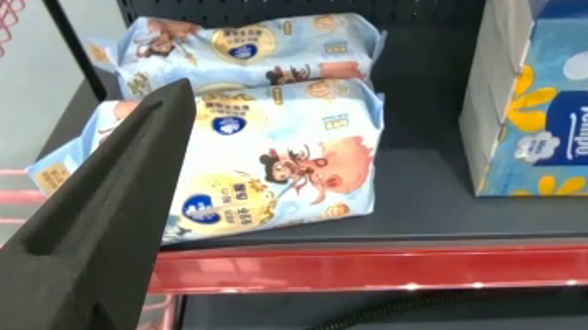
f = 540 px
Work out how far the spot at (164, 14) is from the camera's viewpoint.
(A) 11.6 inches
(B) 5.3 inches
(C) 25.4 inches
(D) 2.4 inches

C

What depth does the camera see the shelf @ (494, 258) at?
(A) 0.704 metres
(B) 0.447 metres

B

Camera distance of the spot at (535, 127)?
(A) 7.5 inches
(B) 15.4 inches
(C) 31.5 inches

B

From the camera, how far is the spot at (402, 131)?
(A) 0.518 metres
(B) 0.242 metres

A

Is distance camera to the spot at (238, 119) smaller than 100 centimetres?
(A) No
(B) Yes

B

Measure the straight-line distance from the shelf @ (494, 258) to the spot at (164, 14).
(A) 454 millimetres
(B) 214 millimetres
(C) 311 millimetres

A

